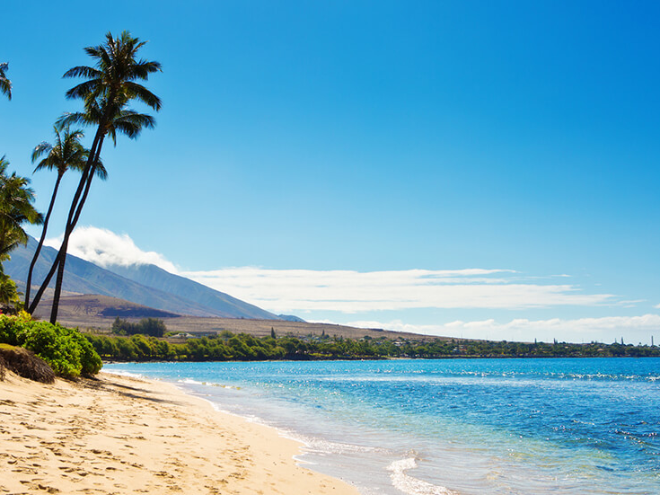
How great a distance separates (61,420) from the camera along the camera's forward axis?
40.0 ft

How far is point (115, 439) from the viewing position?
1121 cm

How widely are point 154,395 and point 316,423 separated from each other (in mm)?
8811

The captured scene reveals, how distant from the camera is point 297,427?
2126cm

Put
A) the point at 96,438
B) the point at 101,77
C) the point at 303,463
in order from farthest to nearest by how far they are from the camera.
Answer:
the point at 101,77
the point at 303,463
the point at 96,438

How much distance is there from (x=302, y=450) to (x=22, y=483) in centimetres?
952

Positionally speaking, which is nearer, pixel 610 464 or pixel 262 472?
pixel 262 472

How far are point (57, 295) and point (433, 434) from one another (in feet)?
71.1

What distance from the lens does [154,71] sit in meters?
29.7

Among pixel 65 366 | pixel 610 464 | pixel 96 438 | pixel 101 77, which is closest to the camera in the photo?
pixel 96 438

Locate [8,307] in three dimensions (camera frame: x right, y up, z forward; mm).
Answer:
(-18804, -3521, 31218)

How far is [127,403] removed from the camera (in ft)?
62.5

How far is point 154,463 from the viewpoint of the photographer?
988cm

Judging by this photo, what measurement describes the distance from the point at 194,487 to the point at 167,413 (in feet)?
35.0

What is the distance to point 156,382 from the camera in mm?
43224

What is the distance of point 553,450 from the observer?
18799 millimetres

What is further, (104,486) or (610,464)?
(610,464)

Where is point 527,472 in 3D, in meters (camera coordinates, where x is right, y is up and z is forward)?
(5.06, -5.80, 14.59)

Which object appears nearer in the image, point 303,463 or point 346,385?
point 303,463

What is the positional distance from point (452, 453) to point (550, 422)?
40.3 ft

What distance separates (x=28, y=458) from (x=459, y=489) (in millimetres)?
8582

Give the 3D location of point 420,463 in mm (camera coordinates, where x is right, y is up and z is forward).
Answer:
(2397, -5745, 14937)

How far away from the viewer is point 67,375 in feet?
74.0
